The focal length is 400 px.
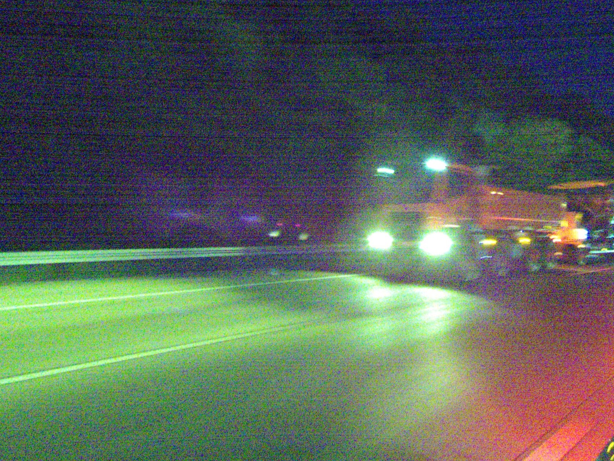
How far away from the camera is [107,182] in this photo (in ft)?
52.9

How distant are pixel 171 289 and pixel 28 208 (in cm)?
730

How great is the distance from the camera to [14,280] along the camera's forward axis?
10397 mm

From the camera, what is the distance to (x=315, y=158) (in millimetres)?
24001

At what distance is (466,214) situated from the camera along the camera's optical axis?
37.1ft

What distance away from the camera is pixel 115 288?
9230 millimetres

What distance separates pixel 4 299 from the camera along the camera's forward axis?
25.4ft

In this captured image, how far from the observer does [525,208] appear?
1321 centimetres

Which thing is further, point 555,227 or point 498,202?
point 555,227

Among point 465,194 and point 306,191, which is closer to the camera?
point 465,194

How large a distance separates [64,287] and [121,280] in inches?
53.1

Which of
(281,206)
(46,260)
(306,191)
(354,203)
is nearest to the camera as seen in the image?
(46,260)

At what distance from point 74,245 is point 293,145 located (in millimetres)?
14997

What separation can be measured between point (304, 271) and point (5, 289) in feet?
25.2

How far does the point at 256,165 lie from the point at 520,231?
517 inches

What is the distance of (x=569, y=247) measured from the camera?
17471mm

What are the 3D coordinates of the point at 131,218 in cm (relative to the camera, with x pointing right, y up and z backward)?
(-668, 43, -1531)

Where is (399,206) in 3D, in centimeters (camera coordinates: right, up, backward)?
(276, 68, -1181)

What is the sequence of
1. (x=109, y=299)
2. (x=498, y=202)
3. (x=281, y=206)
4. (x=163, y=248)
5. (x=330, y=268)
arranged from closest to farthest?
(x=109, y=299)
(x=498, y=202)
(x=330, y=268)
(x=163, y=248)
(x=281, y=206)

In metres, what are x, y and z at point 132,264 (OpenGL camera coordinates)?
(-5.78, -1.08, -13.35)

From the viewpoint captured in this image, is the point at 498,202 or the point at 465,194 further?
the point at 498,202

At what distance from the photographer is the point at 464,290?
9390 mm

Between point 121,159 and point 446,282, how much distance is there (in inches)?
539
